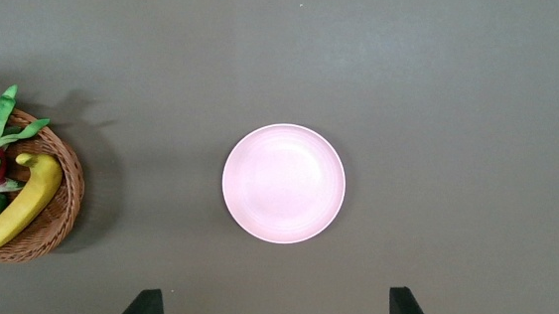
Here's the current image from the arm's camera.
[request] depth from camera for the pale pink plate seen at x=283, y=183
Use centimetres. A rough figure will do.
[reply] 63
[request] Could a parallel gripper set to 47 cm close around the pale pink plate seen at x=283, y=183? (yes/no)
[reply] Yes.
